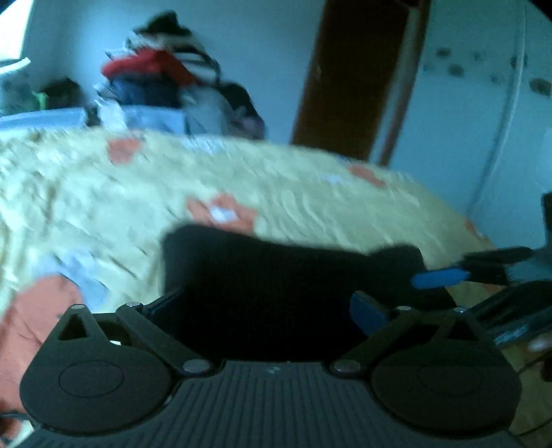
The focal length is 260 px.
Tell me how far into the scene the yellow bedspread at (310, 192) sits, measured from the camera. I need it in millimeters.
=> 437 millimeters.
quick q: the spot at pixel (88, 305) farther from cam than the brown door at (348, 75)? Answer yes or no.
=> no
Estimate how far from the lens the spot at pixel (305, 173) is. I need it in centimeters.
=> The camera is 51 centimeters from the spot at pixel (305, 173).
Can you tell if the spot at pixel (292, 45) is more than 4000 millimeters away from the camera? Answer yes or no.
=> no
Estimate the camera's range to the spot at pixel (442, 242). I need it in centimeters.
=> It's roughly 39 centimeters from the lens.
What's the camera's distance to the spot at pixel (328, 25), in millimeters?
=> About 1883 millimeters.
